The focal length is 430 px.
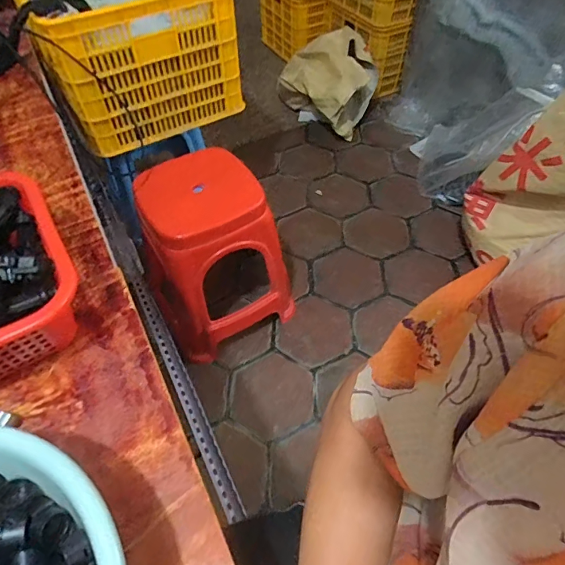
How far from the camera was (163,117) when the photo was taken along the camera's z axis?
1033 millimetres

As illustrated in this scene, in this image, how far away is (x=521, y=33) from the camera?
1.332 metres

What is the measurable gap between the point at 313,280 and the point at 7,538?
1.059m

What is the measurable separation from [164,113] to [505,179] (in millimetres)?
836

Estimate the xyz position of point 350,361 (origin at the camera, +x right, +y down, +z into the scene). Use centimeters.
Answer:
(18.2, 21.1, 114.4)

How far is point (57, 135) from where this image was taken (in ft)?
2.338

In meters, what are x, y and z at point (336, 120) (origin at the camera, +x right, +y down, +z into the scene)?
(0.205, -0.614, 1.636)

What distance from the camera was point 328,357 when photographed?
3.856 ft

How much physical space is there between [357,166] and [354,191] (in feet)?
1.169

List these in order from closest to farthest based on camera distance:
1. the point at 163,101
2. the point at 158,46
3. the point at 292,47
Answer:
the point at 158,46, the point at 163,101, the point at 292,47

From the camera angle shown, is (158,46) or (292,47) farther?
(292,47)

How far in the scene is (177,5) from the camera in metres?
0.868

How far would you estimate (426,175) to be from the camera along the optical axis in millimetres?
1594

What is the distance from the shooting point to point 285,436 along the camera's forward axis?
3.455ft

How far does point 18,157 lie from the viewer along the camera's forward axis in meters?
0.668

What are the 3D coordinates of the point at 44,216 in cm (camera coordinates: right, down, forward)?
(-26.3, -7.3, 47.6)

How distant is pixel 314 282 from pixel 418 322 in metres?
1.044

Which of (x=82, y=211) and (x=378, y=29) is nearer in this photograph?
(x=82, y=211)

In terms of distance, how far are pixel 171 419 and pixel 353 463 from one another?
0.667 ft

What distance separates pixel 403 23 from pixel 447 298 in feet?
5.808

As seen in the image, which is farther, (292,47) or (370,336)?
(292,47)

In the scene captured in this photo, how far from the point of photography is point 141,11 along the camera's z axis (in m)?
0.845

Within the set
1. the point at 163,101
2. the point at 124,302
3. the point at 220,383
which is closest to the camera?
the point at 124,302
